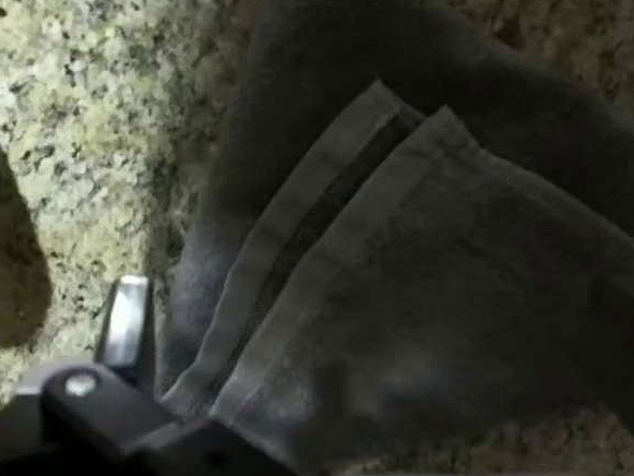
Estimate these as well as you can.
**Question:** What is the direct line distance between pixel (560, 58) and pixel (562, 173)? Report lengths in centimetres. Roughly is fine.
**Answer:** around 5 cm

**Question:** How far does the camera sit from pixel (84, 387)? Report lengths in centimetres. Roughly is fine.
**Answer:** around 11 cm

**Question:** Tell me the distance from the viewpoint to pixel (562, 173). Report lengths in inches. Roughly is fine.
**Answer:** around 16 in

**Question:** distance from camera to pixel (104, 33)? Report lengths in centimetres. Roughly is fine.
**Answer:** around 37 cm

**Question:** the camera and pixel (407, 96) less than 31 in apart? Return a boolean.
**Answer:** true

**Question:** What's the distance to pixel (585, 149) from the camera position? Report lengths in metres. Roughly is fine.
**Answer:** around 0.40 m

